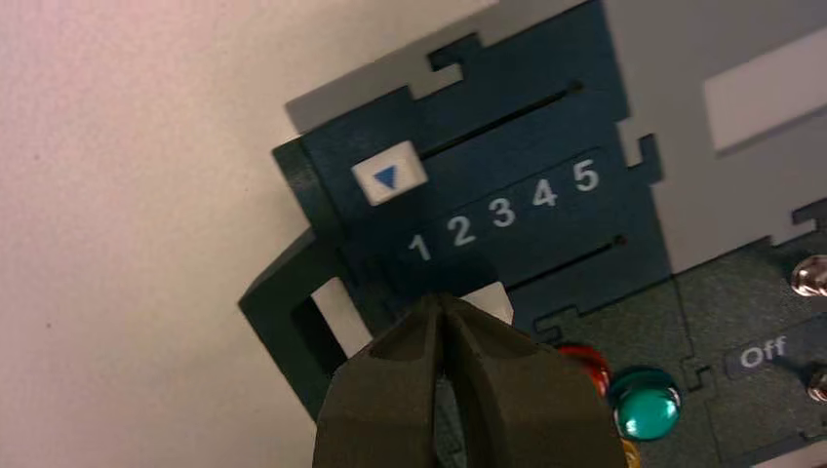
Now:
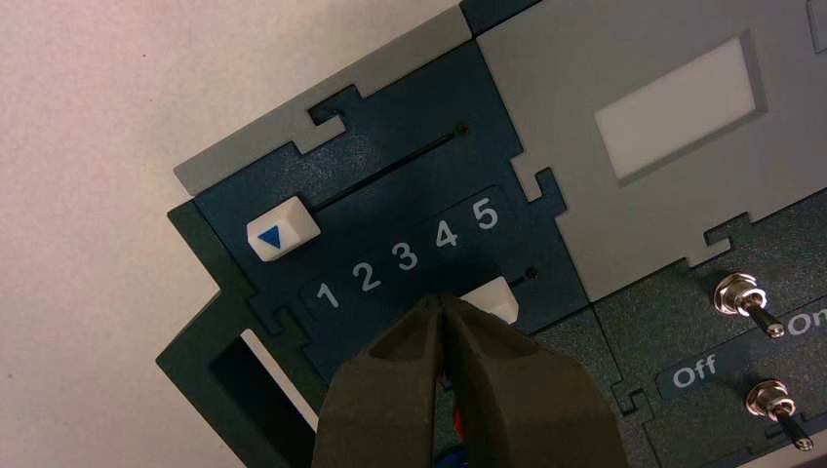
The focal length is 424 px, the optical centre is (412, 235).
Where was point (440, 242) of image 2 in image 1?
[538, 201]
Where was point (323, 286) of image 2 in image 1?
[417, 237]
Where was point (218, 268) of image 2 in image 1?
[316, 211]
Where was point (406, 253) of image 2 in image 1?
[503, 210]
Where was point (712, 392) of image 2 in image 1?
[777, 374]
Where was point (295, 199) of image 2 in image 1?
[407, 143]
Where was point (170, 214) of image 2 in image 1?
[274, 153]
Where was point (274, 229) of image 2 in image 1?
[391, 169]
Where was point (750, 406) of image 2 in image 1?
[812, 390]
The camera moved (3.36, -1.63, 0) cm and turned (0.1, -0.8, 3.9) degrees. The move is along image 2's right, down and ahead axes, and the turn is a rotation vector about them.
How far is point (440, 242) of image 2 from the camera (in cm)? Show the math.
Same point in image 1: (538, 201)
Lens distortion: small
Without the rotation = (538, 201) rotated by (-0.1, 0.8, -3.9) degrees = (542, 193)
Disparity in x = 542 - 440 = 102 px
Pixels from centre = 542 - 412 = 130 px
Depth = (focal length × move right - pixels from centre × move ahead) / disparity = (424 × 3.36 - 130 × 0) / 102 = (1424.64 - 0) / 102 = 1424.64 / 102 = 14.0 cm
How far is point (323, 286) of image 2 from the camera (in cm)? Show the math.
Same point in image 1: (417, 237)
Lens distortion: small
Without the rotation = (417, 237) rotated by (-0.1, 0.8, -3.9) degrees = (423, 237)
Disparity in x = 423 - 323 = 100 px
Pixels from centre = 423 - 412 = 11 px
Depth = (focal length × move right - pixels from centre × move ahead) / disparity = (424 × 3.36 - 11 × 0) / 100 = (1424.64 - 0) / 100 = 1424.64 / 100 = 14.2 cm
